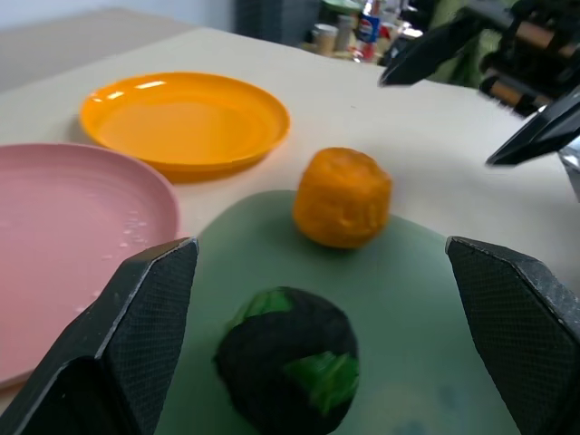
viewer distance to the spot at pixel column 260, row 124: 40.1 cm
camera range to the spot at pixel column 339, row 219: 23.1 cm
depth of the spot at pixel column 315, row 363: 13.1 cm
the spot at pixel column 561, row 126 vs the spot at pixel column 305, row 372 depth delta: 3.3 cm
